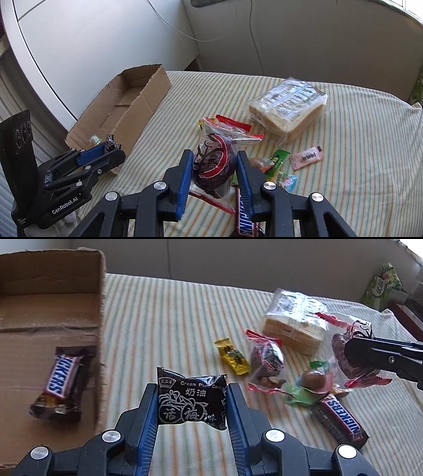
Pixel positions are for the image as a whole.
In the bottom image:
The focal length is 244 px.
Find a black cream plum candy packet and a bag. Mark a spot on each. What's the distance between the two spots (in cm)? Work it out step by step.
Black cream plum candy packet: pixel (191, 399), depth ~ 10.9 cm
Bag: pixel (339, 347), depth ~ 16.0 cm
Difference in the image plane ~ 11.3 cm
Depth difference = 16.0 - 10.9 = 5.1 cm
Distance = sqrt(difference in the image plane**2 + depth difference**2) = sqrt(11.3**2 + 5.1**2) = 12.4 cm
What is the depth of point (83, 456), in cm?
6.5
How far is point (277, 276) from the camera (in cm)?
78.6
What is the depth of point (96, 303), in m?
0.29
